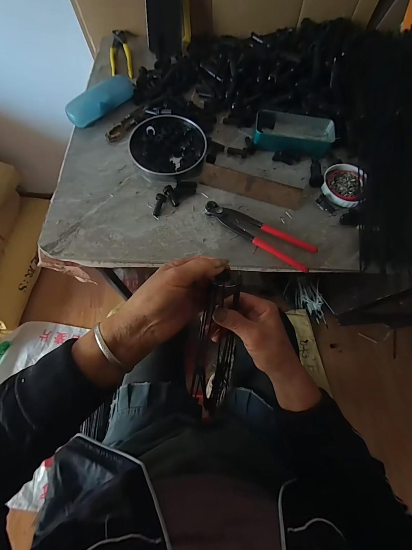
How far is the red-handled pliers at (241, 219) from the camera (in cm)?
41.3
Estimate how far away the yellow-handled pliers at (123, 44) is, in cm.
57.8
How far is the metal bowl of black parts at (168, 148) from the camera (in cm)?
46.1
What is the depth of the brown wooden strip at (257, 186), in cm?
43.9
